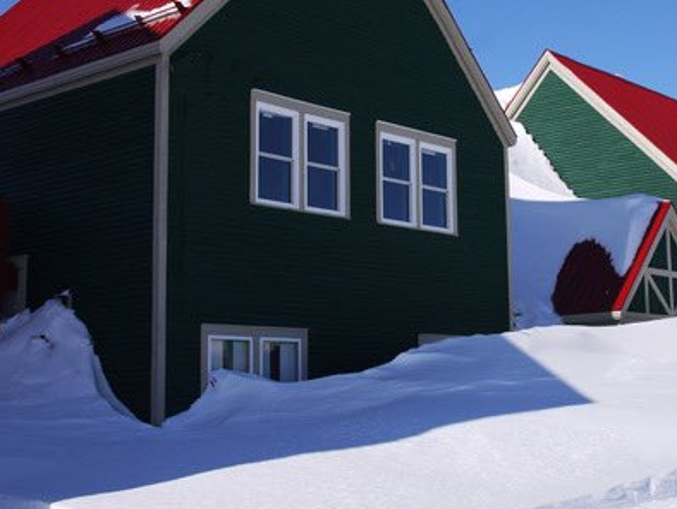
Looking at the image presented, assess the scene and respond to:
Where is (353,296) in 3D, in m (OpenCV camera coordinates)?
(0.23, 0.66, 20.20)

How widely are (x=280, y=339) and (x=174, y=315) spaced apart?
2.07 meters

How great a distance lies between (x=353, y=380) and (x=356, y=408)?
152 centimetres

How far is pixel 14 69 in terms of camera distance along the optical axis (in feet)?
69.9

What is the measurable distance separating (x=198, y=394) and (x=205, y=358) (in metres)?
0.50

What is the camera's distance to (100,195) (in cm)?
1868

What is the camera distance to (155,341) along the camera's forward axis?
56.8 ft

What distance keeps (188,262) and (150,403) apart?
196 centimetres

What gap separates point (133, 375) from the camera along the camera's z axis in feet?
58.0

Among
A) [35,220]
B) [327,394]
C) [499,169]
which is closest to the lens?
[327,394]

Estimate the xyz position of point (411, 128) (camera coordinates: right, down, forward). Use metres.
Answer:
(1.24, -2.14, 21.71)

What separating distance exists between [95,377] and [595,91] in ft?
64.6

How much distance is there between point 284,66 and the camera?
1967cm

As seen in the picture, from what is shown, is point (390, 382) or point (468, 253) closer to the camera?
point (390, 382)

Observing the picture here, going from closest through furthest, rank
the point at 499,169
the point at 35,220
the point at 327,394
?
the point at 327,394
the point at 35,220
the point at 499,169

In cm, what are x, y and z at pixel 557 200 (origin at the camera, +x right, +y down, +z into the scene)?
(524, -129, 3049)

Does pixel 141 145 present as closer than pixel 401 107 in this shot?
Yes

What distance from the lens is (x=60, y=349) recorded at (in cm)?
1835

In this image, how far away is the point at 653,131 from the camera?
3345cm

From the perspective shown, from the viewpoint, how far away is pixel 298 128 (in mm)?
19709

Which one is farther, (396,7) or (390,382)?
(396,7)

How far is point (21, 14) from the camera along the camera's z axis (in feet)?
88.1

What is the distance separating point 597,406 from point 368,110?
7461 millimetres
